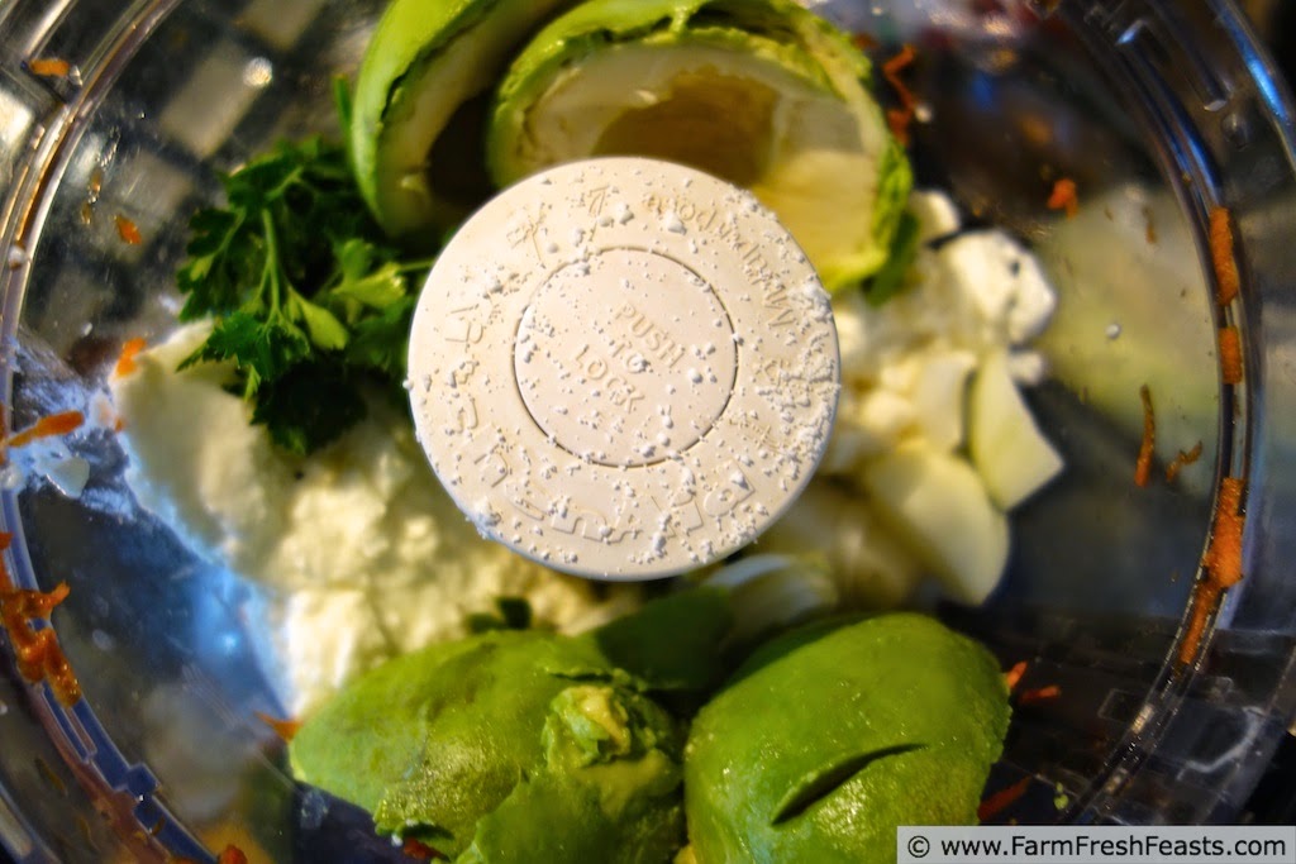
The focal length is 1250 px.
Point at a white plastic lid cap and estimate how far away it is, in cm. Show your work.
Position in the image: (623, 368)
Opposite edges: (413, 344), (835, 391)
Apparent span = sqrt((835 - 413)**2 + (391 - 344)**2) = 425 px
Real span ~ 7.0 cm
Depth = focal length * real span / apparent span = 1250 * 7.0 / 425 = 20.6 cm
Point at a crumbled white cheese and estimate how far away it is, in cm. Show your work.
Position in the image: (325, 526)
Opposite edges: (115, 401), (590, 624)
Apparent span = sqrt((590 - 115)**2 + (624 - 401)**2) = 525 px
Real span ~ 9.5 cm
Depth = focal length * real span / apparent span = 1250 * 9.5 / 525 = 22.6 cm
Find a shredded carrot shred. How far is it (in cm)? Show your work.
Position in the image: (1218, 563)
Opposite edges: (1186, 664), (1240, 478)
Apparent span = sqrt((1240 - 1186)**2 + (664 - 478)**2) = 194 px
Real span ~ 3.5 cm
Depth = focal length * real span / apparent span = 1250 * 3.5 / 194 = 22.6 cm
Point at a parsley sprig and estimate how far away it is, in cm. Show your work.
Position in the image: (299, 292)
Opposite edges: (272, 151), (327, 443)
Apparent span = sqrt((327 - 272)**2 + (443 - 151)**2) = 297 px
Real span ~ 5.4 cm
Depth = focal length * real span / apparent span = 1250 * 5.4 / 297 = 22.7 cm
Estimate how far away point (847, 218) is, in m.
0.23
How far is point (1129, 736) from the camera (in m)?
0.23
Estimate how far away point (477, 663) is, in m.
0.21
